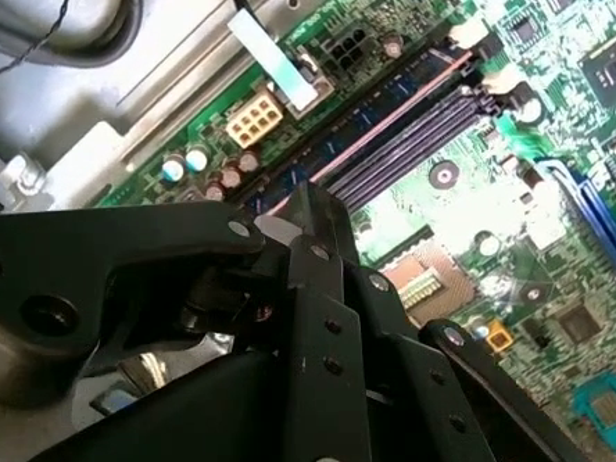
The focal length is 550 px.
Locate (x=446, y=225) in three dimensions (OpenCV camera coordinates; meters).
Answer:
(0.057, -0.002, 0.229)

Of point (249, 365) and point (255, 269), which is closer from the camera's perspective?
point (249, 365)

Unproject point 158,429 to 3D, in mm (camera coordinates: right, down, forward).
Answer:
(-18, 24, 66)

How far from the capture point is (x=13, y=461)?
0.194ft

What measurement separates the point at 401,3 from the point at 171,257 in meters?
0.136

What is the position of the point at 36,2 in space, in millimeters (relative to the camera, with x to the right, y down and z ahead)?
(-97, -82, 191)

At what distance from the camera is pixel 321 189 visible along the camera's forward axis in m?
0.154

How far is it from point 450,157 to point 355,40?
6.1cm

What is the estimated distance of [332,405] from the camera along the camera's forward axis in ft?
0.241

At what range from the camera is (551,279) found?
24.5cm

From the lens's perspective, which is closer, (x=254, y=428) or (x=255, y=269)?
(x=254, y=428)

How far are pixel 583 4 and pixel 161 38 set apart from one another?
0.150m

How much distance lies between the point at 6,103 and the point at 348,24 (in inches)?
5.25

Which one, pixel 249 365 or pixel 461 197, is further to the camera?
pixel 461 197

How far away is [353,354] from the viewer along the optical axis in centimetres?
8.7

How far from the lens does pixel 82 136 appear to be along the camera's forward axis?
21.5 centimetres

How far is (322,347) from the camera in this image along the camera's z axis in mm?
85

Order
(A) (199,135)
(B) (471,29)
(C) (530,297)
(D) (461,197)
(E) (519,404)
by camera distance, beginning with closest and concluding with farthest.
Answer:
(E) (519,404), (B) (471,29), (A) (199,135), (D) (461,197), (C) (530,297)

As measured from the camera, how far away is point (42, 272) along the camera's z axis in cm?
7.2

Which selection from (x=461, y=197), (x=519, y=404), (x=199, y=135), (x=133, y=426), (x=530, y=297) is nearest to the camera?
(x=133, y=426)

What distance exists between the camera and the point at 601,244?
233 millimetres

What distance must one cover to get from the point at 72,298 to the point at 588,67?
0.198 meters

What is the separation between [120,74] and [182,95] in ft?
0.084
